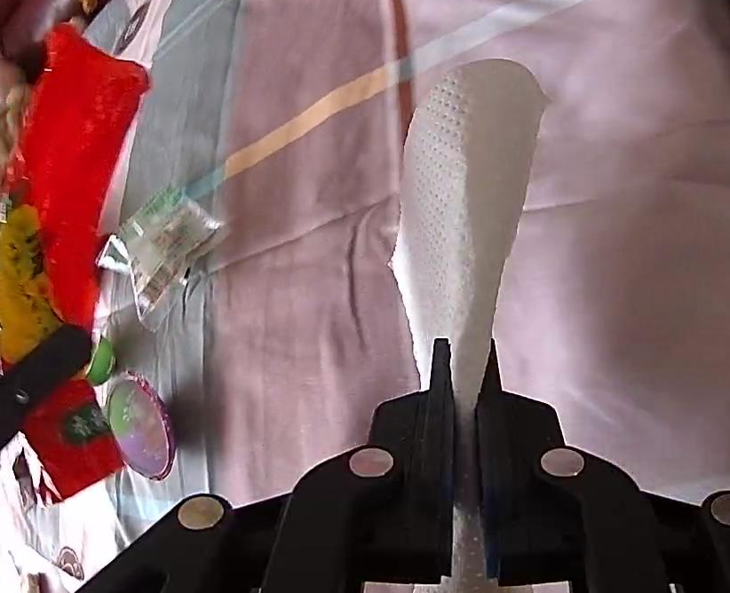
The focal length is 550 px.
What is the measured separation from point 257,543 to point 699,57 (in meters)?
0.19

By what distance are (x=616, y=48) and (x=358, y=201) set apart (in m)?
0.13

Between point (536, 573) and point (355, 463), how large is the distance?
3.2 centimetres

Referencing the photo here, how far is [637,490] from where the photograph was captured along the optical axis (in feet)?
0.23

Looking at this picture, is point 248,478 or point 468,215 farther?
point 248,478

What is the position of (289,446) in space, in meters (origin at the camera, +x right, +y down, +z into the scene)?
(-0.037, 0.071, 0.250)

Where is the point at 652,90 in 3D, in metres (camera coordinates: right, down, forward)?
(0.098, -0.070, 0.160)

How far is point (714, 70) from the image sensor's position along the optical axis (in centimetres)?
15.1

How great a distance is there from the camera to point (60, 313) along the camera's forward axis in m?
0.20

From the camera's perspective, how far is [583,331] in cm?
16.6

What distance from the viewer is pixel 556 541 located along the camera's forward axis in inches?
2.73

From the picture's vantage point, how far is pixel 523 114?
119 mm

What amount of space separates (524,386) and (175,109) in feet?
1.20

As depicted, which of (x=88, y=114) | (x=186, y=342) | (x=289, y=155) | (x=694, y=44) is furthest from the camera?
(x=186, y=342)

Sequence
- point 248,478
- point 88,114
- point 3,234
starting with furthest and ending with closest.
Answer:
point 248,478, point 88,114, point 3,234

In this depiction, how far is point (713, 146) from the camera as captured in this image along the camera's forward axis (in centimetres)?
14.7

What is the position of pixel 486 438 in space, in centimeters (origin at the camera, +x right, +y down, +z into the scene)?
(2.0, 2.5, 9.0)

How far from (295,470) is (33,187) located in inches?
6.69

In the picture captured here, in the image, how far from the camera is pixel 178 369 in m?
0.33

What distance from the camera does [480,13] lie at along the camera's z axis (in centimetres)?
22.5

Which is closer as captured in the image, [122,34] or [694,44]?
[694,44]
